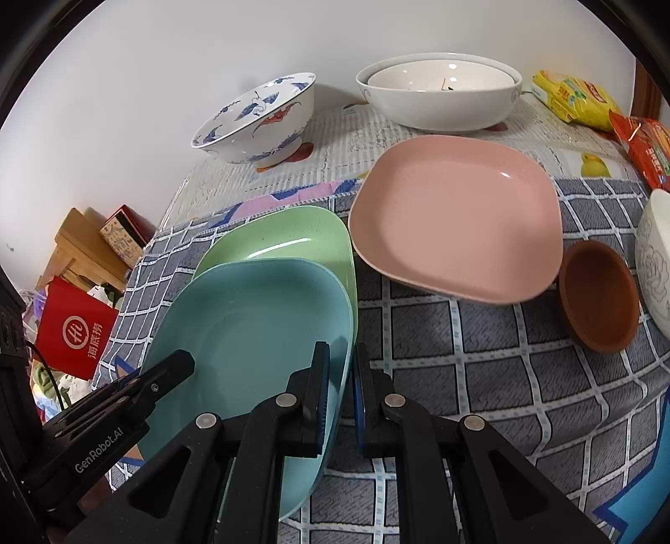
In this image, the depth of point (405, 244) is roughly 6.8 inches.
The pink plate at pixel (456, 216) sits 6.7 inches from the camera.
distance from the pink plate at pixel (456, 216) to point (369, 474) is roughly 7.0 inches
